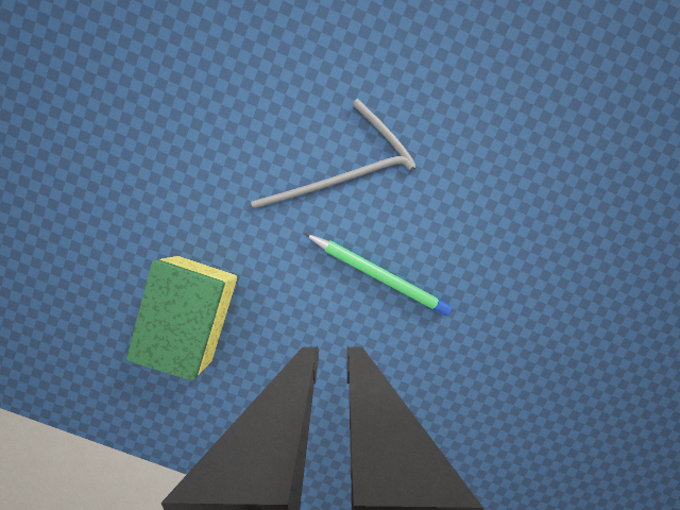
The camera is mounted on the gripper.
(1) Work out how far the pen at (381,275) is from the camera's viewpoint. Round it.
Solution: Roughly 8in
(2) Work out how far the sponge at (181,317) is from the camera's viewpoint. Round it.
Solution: Roughly 8in
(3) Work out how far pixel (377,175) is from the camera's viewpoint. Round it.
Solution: Roughly 8in
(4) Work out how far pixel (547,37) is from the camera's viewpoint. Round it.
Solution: Roughly 8in
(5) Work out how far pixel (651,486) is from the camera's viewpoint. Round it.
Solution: Roughly 10in
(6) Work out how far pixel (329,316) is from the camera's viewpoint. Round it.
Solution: Roughly 9in
